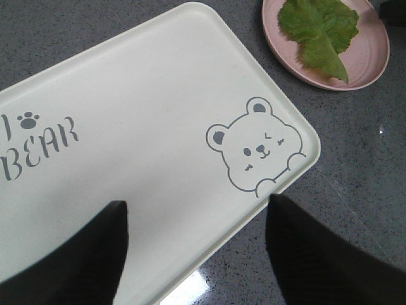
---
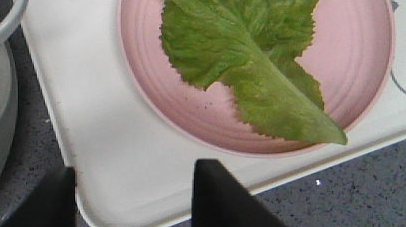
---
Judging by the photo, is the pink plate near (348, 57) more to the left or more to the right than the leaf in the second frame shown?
right
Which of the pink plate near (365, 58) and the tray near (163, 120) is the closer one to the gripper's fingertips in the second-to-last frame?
tray
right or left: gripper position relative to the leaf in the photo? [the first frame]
left
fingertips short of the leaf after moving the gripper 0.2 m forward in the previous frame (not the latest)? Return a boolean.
true
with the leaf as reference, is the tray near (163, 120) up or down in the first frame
down
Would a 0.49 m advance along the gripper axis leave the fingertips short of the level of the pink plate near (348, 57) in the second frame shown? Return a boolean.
false
